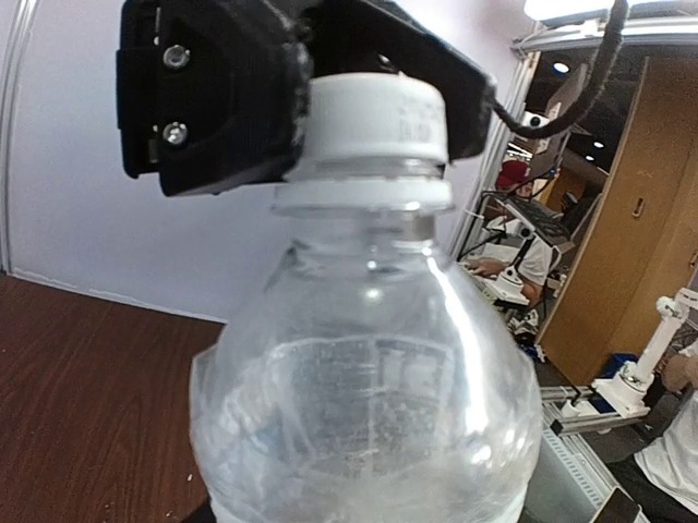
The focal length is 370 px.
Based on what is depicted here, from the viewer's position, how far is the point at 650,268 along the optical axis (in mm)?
1960

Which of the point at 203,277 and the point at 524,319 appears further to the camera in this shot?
the point at 524,319

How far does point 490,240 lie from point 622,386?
0.55 metres

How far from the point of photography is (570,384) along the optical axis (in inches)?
97.72

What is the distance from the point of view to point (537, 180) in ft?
2.33

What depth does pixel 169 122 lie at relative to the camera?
0.08m

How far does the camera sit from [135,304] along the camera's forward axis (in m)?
0.67

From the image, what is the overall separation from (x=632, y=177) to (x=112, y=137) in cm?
307.1

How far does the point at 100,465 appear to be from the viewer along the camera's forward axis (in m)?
0.33

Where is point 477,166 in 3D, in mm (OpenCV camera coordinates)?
(252, -226, 732)

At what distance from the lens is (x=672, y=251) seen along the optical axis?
6.108ft

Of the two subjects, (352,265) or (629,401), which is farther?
(629,401)

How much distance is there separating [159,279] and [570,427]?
0.93 m

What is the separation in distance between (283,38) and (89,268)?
0.82m

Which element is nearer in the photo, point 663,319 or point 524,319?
point 663,319

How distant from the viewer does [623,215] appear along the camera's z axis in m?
2.28

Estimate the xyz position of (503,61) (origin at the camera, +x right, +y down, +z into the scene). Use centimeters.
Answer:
(30.7, -44.8, 65.1)

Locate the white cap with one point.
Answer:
(371, 109)
